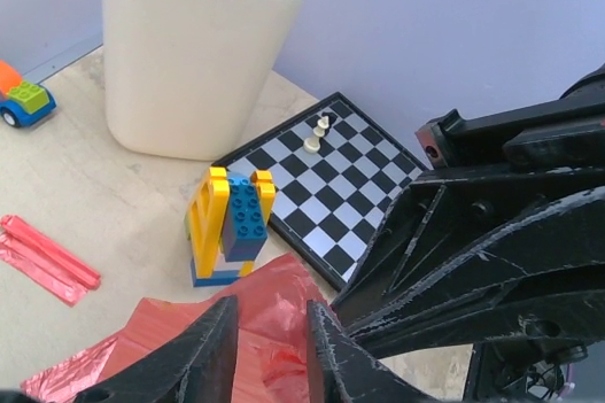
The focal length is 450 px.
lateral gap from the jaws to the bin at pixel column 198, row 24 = Left by 9 centimeters
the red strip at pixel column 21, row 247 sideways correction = Left by 29 centimeters
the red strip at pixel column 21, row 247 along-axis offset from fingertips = 23 centimeters
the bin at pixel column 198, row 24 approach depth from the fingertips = 37 centimeters
